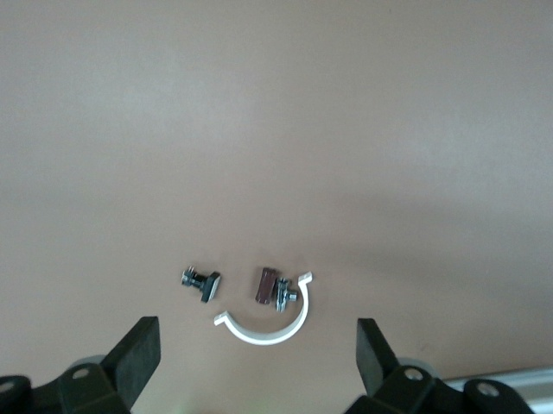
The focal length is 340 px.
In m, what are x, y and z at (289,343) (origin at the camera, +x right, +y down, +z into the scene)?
(0.019, 0.256, 0.642)

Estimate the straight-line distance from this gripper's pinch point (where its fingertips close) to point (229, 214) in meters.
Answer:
0.44

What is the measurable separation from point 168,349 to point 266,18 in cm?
62.2

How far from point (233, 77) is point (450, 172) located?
406mm

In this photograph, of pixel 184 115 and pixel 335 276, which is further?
pixel 335 276

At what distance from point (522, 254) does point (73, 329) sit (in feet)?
2.81

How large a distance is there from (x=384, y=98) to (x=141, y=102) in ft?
1.34

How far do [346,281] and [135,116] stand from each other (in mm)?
472

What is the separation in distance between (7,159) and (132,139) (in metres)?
0.23

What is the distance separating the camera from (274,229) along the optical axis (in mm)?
601

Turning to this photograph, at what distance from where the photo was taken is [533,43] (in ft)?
1.77

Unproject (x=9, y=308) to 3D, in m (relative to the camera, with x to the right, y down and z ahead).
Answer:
(-0.514, 0.186, 0.633)

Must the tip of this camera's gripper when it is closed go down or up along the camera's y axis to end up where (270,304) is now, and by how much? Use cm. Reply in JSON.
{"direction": "down", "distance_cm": 11.5}

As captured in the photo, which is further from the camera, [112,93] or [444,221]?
[444,221]

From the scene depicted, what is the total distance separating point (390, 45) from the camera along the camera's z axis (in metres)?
0.54

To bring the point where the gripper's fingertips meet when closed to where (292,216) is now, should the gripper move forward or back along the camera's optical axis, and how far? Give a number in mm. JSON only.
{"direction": "forward", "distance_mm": 432}

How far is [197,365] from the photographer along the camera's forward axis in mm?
652

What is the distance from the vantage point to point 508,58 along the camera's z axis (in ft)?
1.79

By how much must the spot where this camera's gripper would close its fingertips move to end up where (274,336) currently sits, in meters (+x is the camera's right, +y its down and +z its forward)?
(0.001, 0.175, 0.463)

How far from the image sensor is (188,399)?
0.67m

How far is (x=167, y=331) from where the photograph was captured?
2.099ft

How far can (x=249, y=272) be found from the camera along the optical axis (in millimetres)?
616

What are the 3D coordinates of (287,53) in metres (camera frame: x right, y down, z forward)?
(0.013, -0.257, 0.545)

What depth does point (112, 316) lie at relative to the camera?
63.5 centimetres
